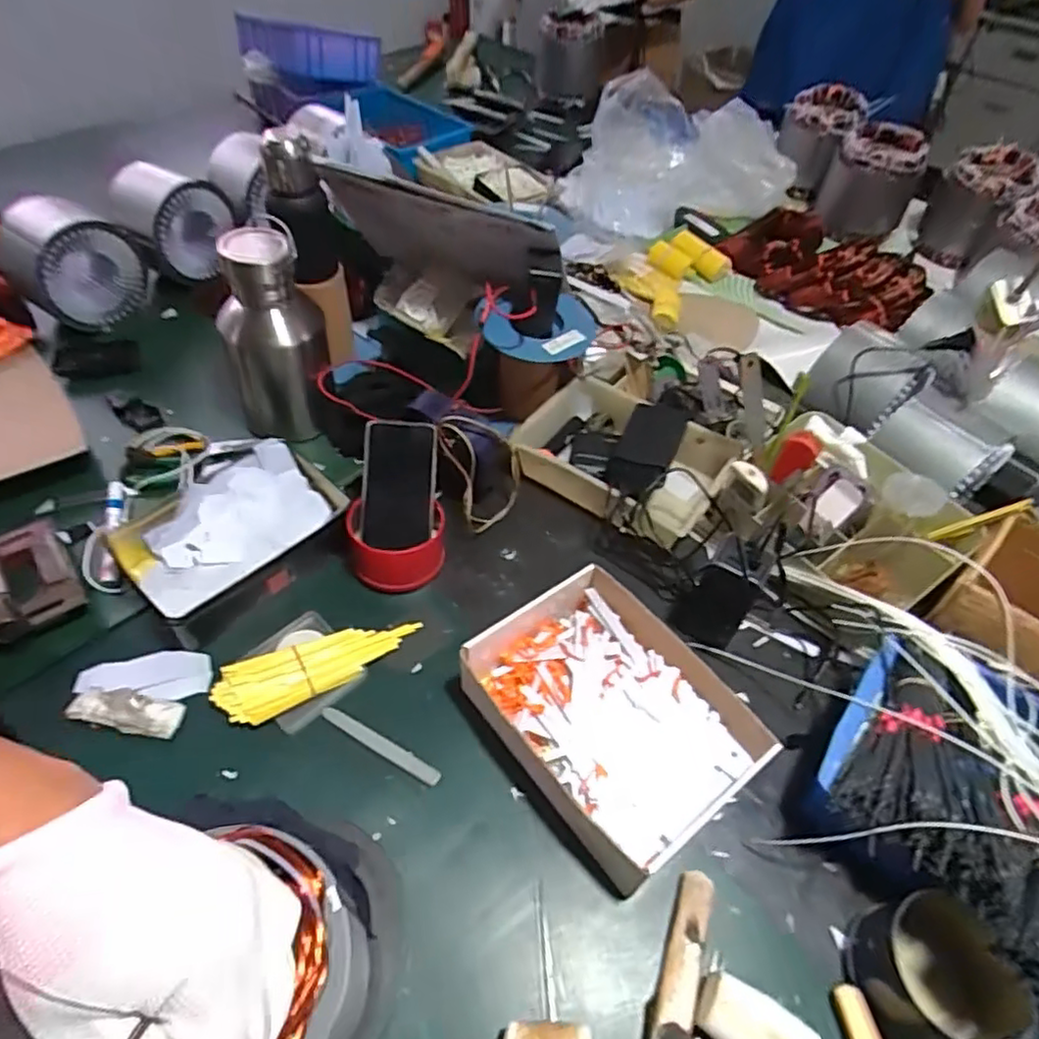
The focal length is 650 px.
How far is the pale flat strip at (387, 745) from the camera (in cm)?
61.3
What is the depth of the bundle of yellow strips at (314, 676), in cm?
64.3
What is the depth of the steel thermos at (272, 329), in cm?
79.1
